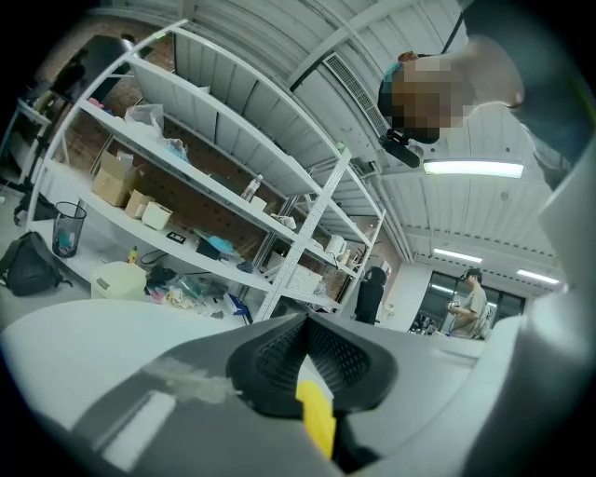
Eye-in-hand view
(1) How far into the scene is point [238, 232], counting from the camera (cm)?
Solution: Point [238, 232] sits about 133.4 cm away.
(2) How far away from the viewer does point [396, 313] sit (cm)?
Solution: Looks like 365.8 cm.
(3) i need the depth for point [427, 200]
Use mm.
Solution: Approximately 1979 mm.
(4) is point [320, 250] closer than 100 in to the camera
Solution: Yes
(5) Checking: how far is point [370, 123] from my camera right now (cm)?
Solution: Maybe 118.8 cm.
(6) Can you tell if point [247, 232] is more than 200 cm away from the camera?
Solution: No
